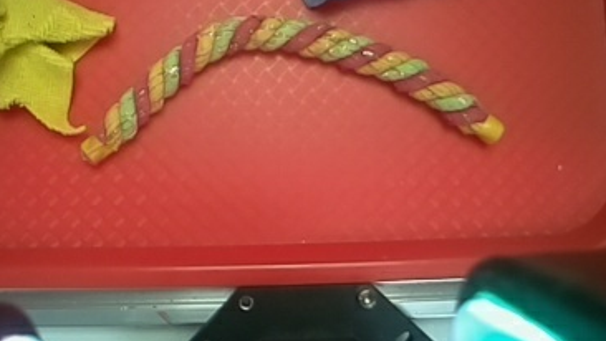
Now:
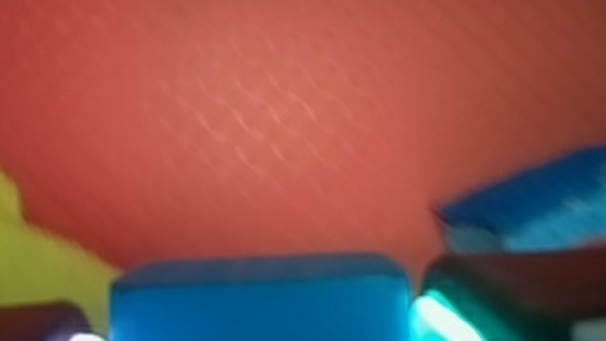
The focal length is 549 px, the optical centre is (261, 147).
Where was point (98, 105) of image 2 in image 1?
out of view
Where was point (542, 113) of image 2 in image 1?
out of view
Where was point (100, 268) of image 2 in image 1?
[89, 2]
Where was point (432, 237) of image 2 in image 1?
out of view
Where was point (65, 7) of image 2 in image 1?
out of view
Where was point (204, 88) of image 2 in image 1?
out of view
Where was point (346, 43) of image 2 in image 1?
out of view
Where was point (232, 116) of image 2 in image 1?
out of view
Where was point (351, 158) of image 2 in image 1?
out of view
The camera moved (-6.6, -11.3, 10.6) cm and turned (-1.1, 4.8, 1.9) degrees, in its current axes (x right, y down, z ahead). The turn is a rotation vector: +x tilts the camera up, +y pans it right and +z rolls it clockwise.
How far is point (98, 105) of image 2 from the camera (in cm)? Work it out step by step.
Same point in image 1: out of view, so can't triangulate
Estimated depth ≈ 16.9 cm
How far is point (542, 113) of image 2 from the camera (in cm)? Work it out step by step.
Same point in image 1: out of view, so can't triangulate
Estimated depth ≈ 18.3 cm
